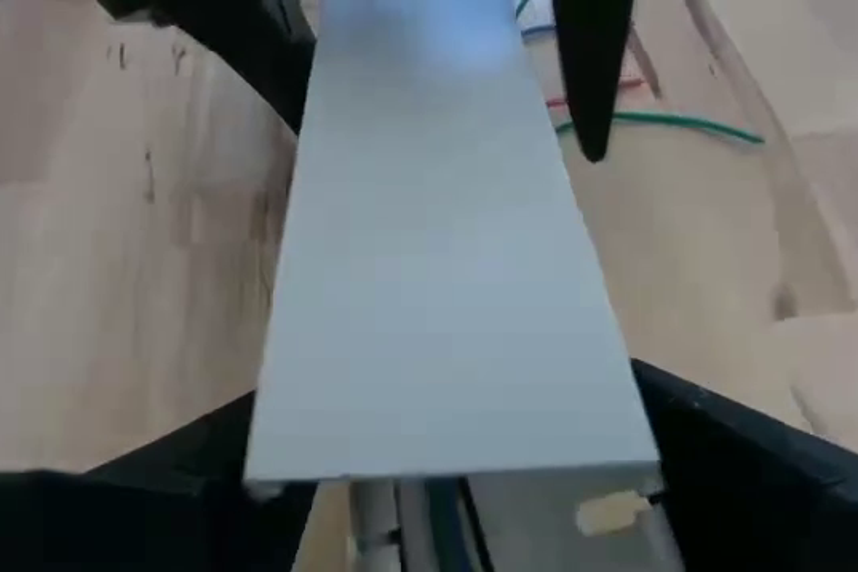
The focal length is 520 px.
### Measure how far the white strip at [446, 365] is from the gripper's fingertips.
0.042 m.

